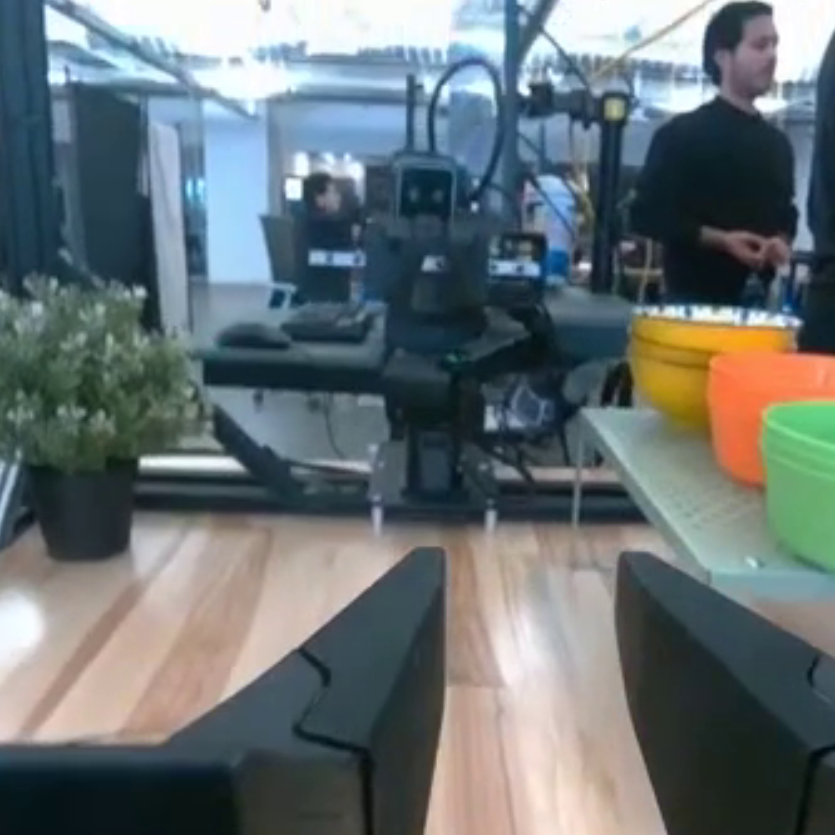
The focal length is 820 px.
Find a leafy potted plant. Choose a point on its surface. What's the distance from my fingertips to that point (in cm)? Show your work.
Where the fingertips would meet: at (533, 583), depth ≈ 10.9 cm
Leafy potted plant: at (76, 389), depth ≈ 58.4 cm
Forward = object depth − fingertip depth = 58.4 − 10.9 = 47.5 cm
Right of the fingertips ≈ -28.3 cm
Down from the fingertips ≈ -5.8 cm
Distance = √(forward² + right² + down²) = √(47.5² + (-28.3)² + (-5.8)²) = 55.6 cm
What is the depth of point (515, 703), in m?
0.488
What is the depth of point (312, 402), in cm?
135.8
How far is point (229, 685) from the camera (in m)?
0.493
